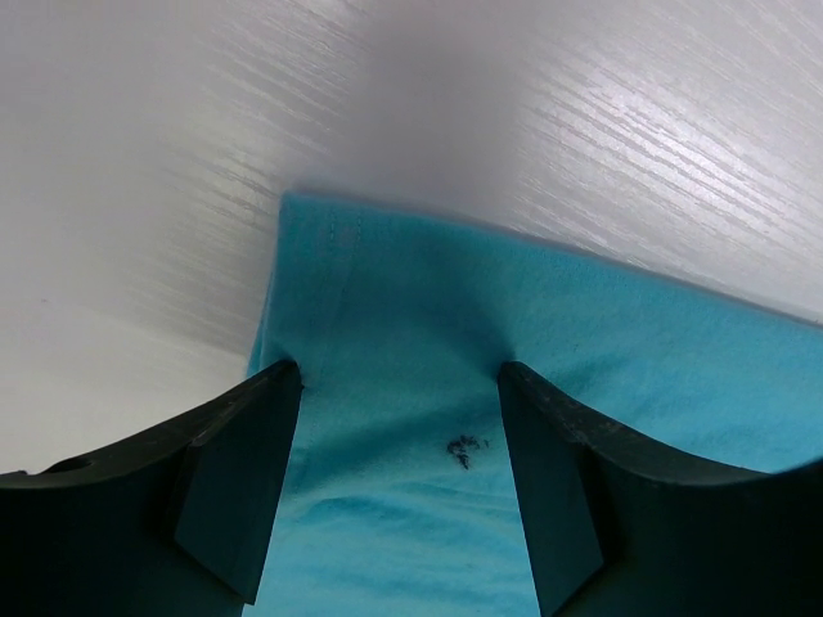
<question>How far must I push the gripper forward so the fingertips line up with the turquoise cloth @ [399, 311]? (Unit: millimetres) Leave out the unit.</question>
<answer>7</answer>
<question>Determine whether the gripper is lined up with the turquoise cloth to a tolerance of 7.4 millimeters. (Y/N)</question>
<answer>N</answer>
